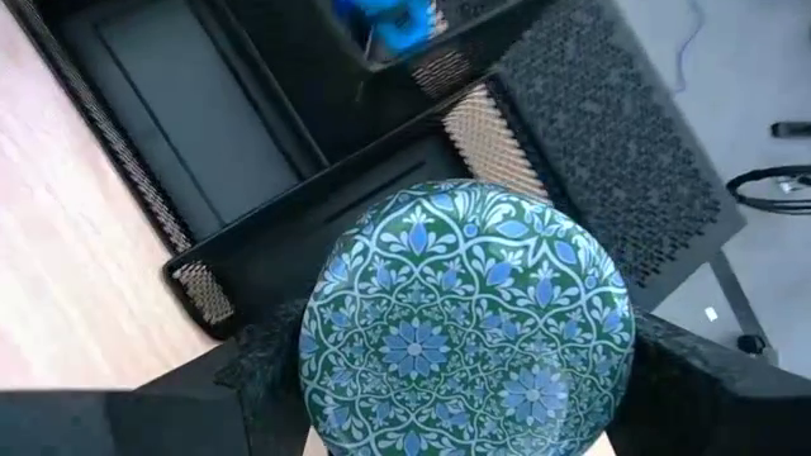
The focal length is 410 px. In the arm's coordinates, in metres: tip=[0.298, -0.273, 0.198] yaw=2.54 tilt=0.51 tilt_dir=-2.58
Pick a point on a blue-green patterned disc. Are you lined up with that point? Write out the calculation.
Blue-green patterned disc: pixel (468, 321)
Spot straight below the gripper: (446, 299)
Error right in the image ≈ -0.009 m (measured in the arm's xy plane; from this camera angle, the point appears right of the landing spot)
Error up in the image ≈ -0.001 m
Image right, in the arm's axes = (cos(yaw), sin(yaw)) = (cos(2.54), sin(2.54)) = (-0.824, 0.566)
Image up, in the arm's axes = (-sin(yaw), cos(yaw)) = (-0.566, -0.824)
Move = error right × image right + error up × image up = -0.009 × (-0.824, 0.566) + (-0.001) × (-0.566, -0.824) = (0.008, -0.004) m
Target = tip + move = (0.298, -0.273) + (0.008, -0.004) = (0.306, -0.277) m
Distance to move = √(0.008² + (-0.004)²) = 0.009 m
Lined up (within 0.02 m)? 0.009 < 0.02, so yes
